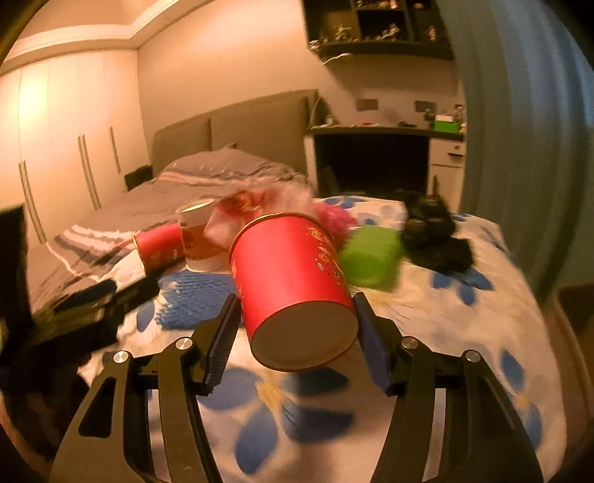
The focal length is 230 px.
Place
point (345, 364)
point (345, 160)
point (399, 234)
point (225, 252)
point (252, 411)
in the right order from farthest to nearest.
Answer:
point (345, 160) > point (225, 252) > point (399, 234) > point (345, 364) > point (252, 411)

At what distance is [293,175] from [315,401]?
1363mm

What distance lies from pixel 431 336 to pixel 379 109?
5.855 ft

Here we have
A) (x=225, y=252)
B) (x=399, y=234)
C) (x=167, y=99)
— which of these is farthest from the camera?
(x=167, y=99)

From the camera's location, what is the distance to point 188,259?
0.279 m

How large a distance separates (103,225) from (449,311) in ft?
5.262

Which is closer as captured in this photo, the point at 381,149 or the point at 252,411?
the point at 252,411

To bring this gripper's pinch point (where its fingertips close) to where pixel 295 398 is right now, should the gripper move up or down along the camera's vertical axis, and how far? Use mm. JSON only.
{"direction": "down", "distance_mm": 69}

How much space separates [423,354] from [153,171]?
8.870 ft

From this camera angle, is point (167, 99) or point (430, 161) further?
point (167, 99)

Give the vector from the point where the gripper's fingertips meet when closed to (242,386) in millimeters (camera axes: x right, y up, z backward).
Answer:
(-40, -66, -9)

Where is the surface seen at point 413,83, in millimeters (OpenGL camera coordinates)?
(882, 1198, -1251)

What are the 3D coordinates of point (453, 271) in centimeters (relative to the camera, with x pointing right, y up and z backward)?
(17.7, -3.1, -21.4)

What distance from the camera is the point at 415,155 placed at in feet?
3.763

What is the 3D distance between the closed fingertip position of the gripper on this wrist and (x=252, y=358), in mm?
68

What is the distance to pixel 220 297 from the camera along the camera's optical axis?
208mm

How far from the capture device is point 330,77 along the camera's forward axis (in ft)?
4.683

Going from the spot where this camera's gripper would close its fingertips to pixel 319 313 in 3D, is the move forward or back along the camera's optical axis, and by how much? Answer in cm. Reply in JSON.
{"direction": "back", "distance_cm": 3.5}

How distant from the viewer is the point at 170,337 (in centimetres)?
18.3

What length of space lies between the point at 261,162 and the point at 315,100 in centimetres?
61.9

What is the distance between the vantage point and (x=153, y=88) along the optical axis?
186.0cm

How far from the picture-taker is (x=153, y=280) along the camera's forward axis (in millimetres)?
146

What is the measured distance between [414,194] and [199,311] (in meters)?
0.255

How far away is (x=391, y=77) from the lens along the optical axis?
1286 mm

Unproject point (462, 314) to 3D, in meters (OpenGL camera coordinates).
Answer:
(0.153, -0.066, -0.165)

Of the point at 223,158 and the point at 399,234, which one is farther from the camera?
the point at 223,158

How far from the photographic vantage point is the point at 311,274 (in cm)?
10.3
